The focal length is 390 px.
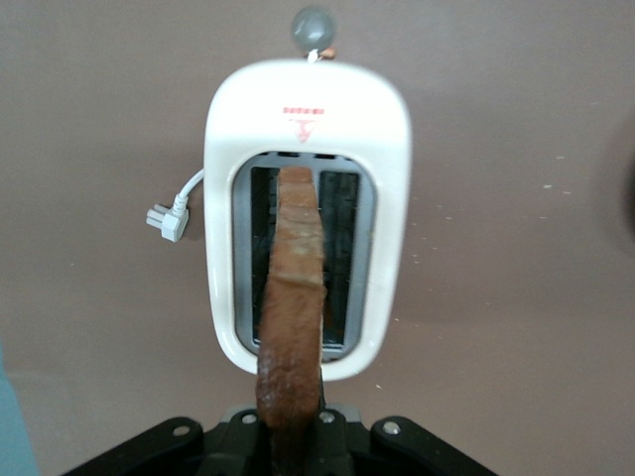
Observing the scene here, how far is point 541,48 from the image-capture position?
1.136 ft

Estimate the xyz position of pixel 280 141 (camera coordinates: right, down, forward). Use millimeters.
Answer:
(-23, -58, 221)

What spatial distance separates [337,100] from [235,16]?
7.78 inches

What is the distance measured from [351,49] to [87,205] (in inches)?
12.43

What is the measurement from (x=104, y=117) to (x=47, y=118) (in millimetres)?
58

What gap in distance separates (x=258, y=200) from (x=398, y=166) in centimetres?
9.0

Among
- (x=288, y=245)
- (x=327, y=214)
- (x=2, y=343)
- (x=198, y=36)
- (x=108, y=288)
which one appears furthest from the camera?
(x=2, y=343)

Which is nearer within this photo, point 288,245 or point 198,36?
point 288,245

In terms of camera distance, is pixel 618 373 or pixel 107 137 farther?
pixel 618 373

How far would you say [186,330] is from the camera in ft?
1.526

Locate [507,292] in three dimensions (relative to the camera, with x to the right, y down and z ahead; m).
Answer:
(0.213, 0.057, 0.437)

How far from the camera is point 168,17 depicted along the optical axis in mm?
342

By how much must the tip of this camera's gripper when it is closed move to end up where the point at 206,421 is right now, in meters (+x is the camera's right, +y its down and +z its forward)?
(-0.144, 0.181, 0.352)

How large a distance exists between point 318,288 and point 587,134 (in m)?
0.383

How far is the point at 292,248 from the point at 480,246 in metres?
0.339

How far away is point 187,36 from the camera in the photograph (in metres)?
0.347

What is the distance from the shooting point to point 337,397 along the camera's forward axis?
0.498 m

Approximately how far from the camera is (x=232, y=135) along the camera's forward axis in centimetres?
22.0

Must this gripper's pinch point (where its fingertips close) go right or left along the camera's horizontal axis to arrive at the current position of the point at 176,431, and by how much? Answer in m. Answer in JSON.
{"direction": "left", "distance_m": 0.031}

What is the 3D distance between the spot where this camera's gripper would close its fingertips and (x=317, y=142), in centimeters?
13.2

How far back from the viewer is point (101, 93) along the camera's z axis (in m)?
0.366

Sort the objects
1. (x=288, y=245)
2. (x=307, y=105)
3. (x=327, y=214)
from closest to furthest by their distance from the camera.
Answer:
1. (x=288, y=245)
2. (x=307, y=105)
3. (x=327, y=214)

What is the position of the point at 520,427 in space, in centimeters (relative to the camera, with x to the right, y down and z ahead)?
(26.7, 24.8, 50.9)

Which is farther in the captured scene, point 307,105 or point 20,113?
point 20,113

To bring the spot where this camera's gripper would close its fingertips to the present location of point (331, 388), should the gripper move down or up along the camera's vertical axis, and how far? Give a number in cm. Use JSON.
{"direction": "down", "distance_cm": 12.5}

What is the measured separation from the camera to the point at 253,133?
0.718ft

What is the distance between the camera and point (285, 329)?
0.114m
